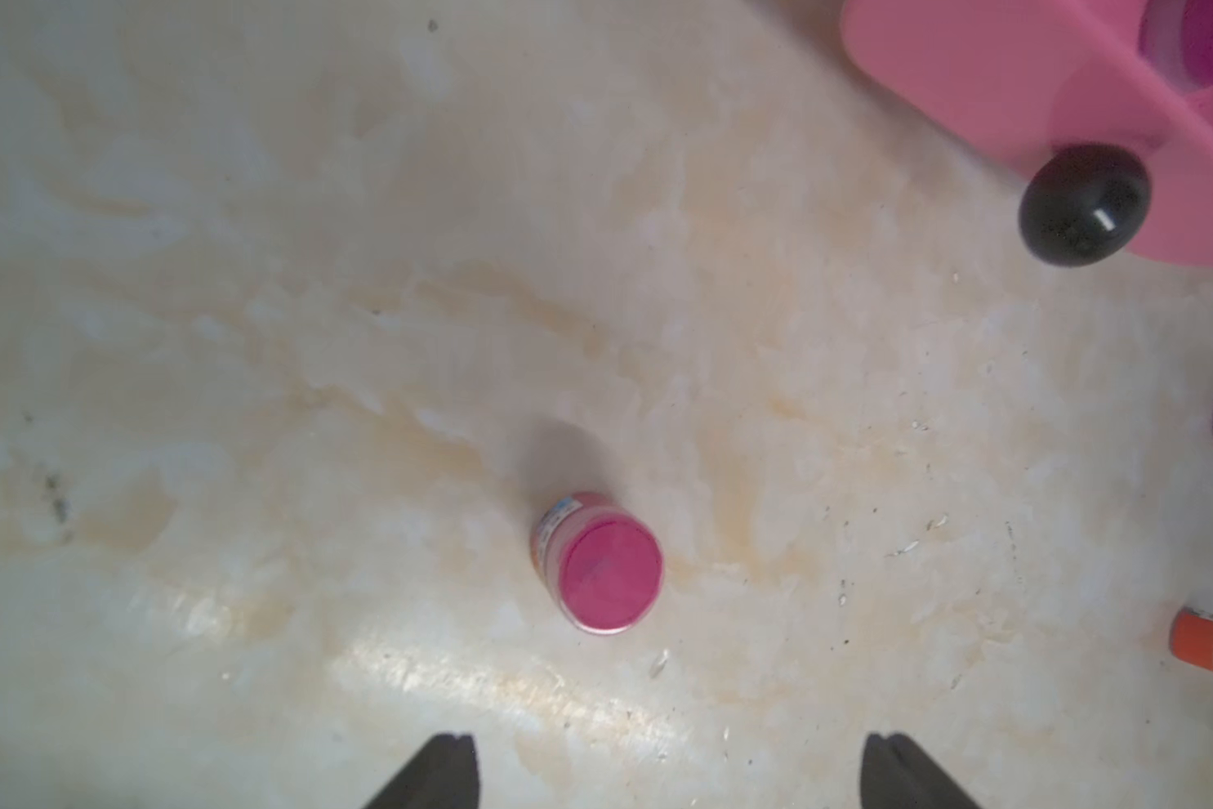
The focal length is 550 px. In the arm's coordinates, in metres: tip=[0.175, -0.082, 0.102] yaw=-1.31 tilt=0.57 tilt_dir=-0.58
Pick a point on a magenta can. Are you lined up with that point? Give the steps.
Magenta can: pixel (595, 547)
Where the gripper would land: (557, 611)
Offset right in the picture ≈ 0.011 m
Offset up in the picture ≈ 0.015 m
Picture right, in the arm's axes = (cos(yaw), sin(yaw)) = (cos(-1.31), sin(-1.31)) = (0.258, -0.966)
Picture up, in the arm's axes = (-sin(yaw), cos(yaw)) = (0.966, 0.258)
Move = offset right * picture right + offset up * picture up = 0.011 * (0.258, -0.966) + 0.015 * (0.966, 0.258) = (0.017, -0.007) m
Target = tip + move = (0.175, -0.082) + (0.017, -0.007) = (0.192, -0.089) m
Distance to move = sqrt(0.017^2 + (-0.007)^2) = 0.018 m
Lined up (within 0.02 m)? 0.018 < 0.02, so yes
